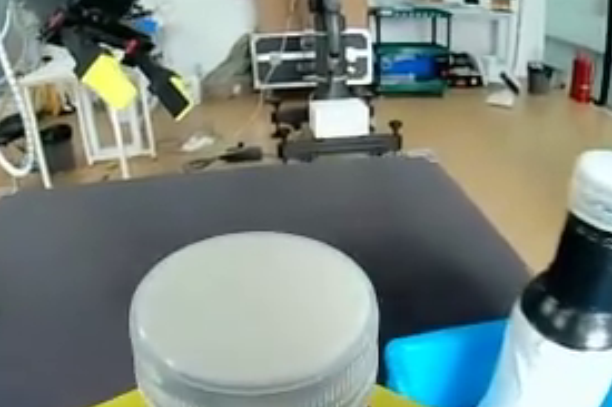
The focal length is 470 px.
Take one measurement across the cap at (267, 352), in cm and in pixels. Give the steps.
True span ≈ 4.3 cm
Edges: (132, 352), (377, 352)
Span in pixels = 377 - 132 = 245 px
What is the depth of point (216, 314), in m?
0.080
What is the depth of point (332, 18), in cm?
231.6
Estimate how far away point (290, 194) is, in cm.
59.8
